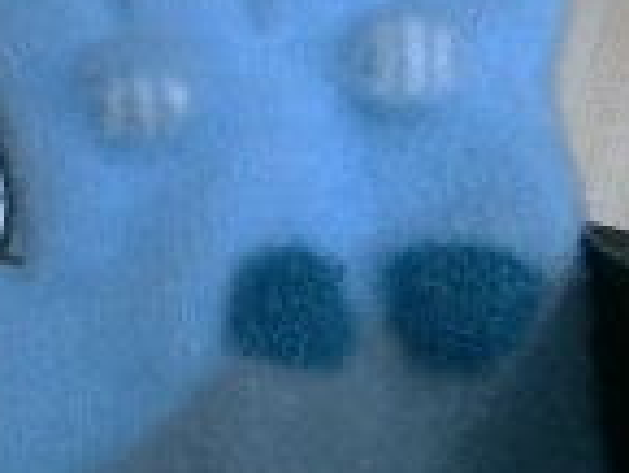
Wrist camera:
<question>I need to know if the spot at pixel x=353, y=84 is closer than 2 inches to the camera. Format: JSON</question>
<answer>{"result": false}</answer>
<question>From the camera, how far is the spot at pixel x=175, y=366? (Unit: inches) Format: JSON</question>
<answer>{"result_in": 3.0}</answer>
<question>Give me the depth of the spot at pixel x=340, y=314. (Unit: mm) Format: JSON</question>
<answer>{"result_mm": 80}</answer>
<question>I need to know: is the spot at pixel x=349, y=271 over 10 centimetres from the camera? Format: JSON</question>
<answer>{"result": false}</answer>
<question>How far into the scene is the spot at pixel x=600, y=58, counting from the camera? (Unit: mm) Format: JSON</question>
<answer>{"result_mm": 137}</answer>
